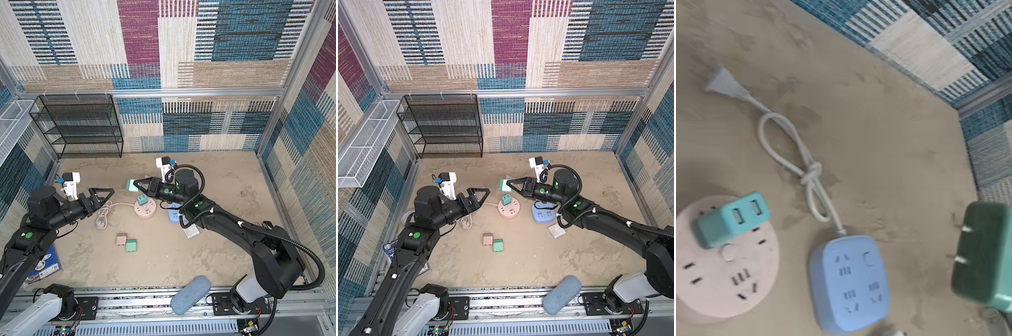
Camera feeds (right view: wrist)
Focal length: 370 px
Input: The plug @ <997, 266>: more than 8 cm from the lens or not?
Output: Yes
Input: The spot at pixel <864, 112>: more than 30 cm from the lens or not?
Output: Yes
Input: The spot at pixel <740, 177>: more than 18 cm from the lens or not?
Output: Yes
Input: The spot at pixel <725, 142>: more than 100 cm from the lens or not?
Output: No
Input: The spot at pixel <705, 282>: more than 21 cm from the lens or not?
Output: Yes
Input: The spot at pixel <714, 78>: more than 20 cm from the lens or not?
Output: Yes
